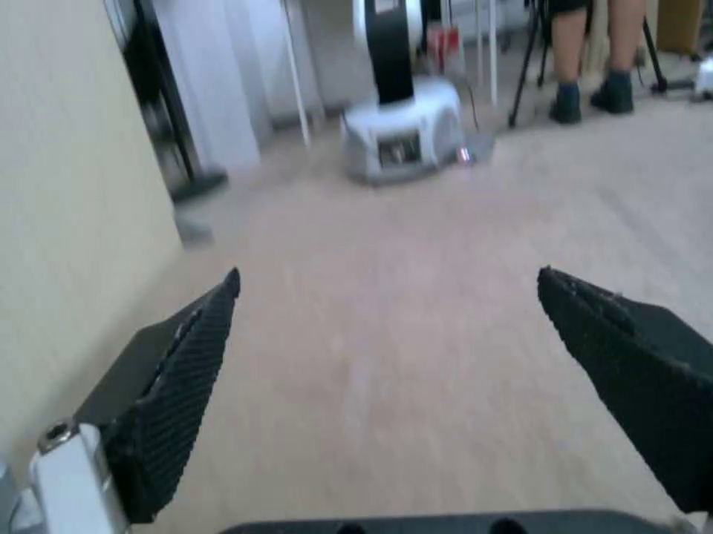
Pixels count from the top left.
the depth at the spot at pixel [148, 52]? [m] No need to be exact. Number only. 2.06
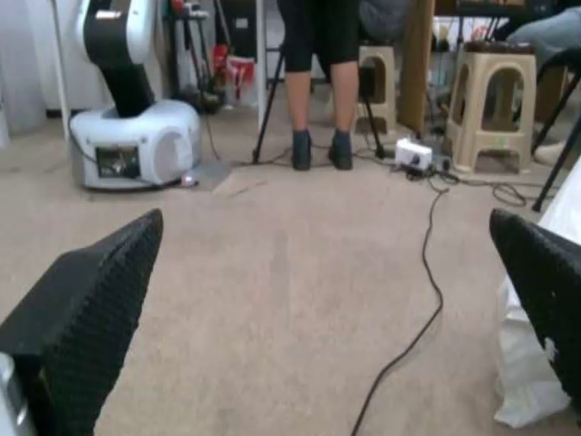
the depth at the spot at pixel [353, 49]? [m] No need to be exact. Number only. 1.74
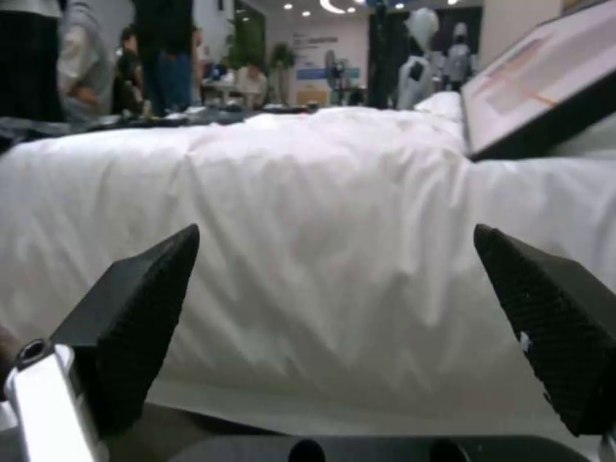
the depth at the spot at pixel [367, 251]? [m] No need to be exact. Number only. 0.31
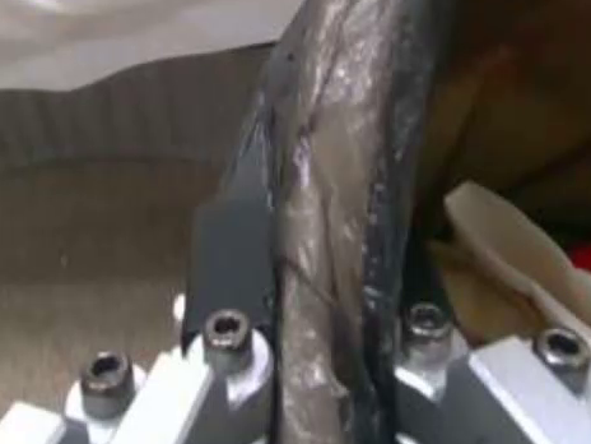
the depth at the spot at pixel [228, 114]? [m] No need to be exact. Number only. 0.60
